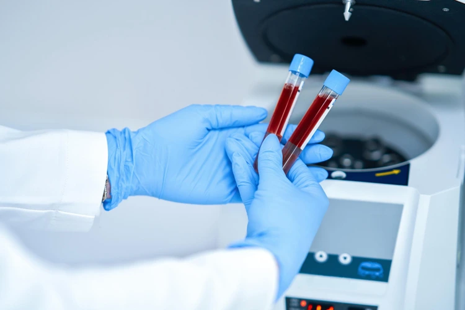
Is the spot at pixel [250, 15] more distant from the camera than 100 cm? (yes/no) No
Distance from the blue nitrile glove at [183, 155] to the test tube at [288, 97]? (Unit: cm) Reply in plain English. Just about 12.3 cm.
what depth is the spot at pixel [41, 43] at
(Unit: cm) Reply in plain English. Somewhere near 79.5 cm.
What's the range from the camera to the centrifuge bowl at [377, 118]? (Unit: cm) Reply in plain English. That's 80.7 cm.
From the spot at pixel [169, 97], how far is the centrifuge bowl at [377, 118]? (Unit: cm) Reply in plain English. They're about 25.4 cm apart.
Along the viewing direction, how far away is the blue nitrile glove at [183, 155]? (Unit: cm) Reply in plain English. I'd estimate 68.0 cm.
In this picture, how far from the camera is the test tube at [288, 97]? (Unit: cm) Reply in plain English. About 63.1 cm from the camera.
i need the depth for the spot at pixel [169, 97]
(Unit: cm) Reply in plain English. Roughly 84.7 cm.
